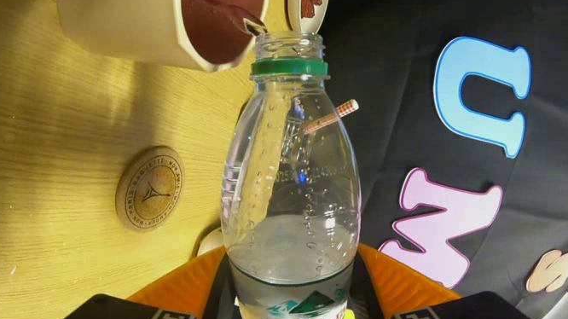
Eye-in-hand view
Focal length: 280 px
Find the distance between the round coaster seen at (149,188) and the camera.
Looks like 9 in.
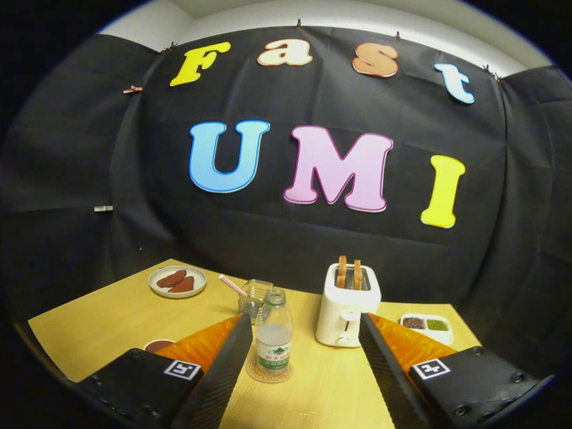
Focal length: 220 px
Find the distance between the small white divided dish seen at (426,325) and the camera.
Looks like 18 in.
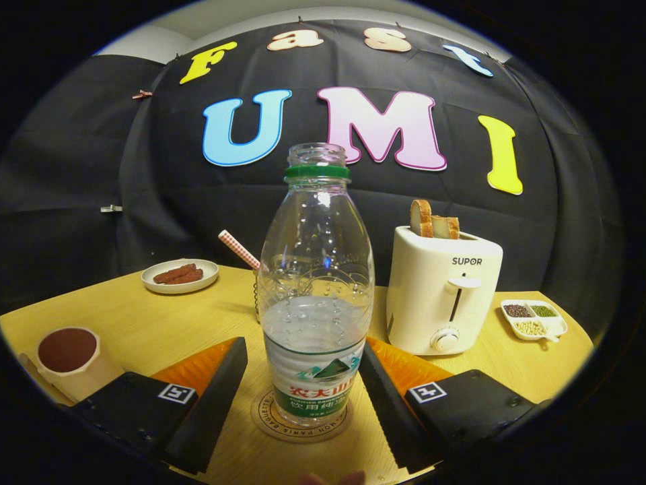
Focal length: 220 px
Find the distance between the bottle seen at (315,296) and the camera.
Looks like 4 in.
